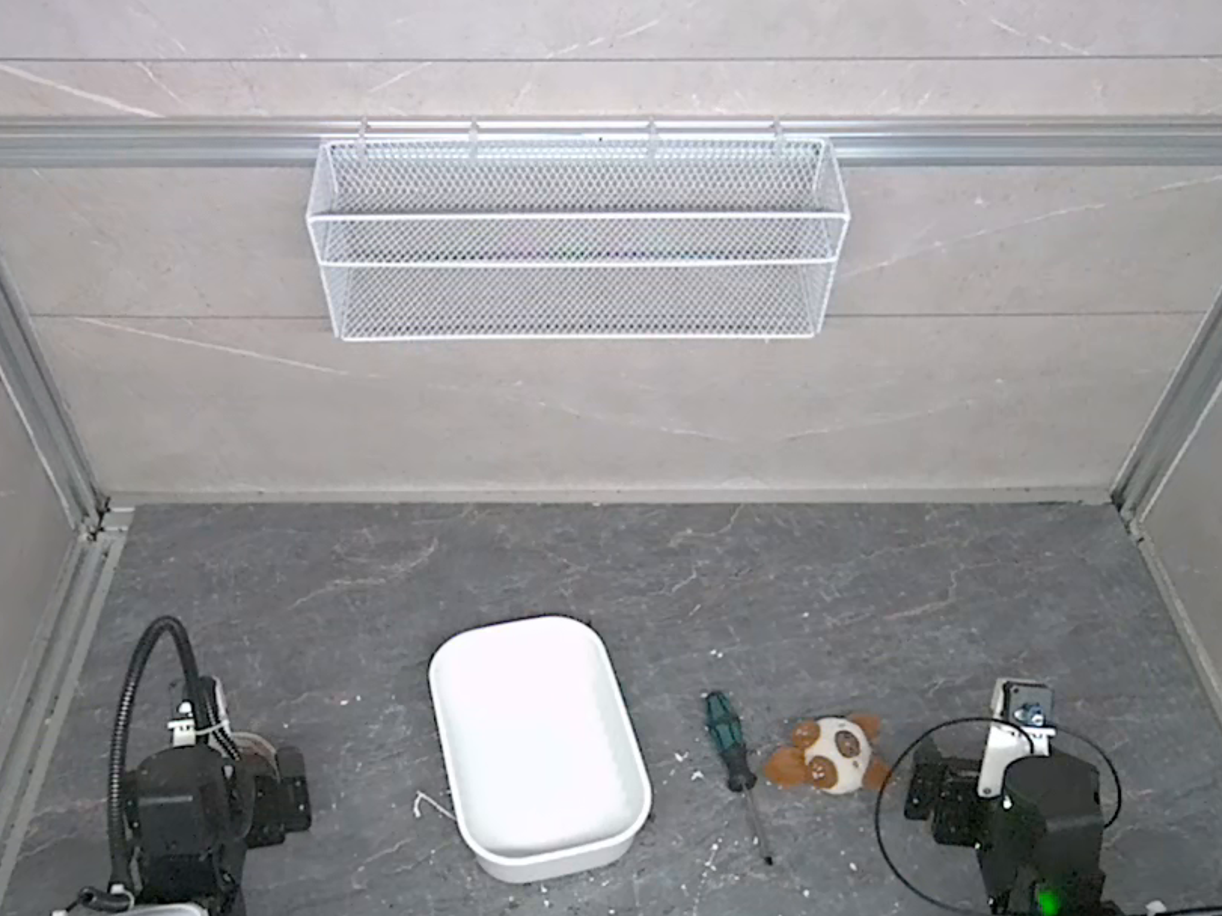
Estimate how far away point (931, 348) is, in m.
1.114
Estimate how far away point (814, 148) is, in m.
0.920
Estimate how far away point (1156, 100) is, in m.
0.925
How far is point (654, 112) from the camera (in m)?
0.927
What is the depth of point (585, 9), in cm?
85.9
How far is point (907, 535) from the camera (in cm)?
120.2
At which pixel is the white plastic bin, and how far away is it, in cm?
(547, 767), 101.3 cm
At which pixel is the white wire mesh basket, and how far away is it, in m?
(403, 249), 0.900 m
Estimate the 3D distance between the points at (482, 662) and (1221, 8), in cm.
81.7
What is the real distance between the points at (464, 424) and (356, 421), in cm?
11.6
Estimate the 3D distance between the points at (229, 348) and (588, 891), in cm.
63.8
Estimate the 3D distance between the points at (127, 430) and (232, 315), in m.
0.209
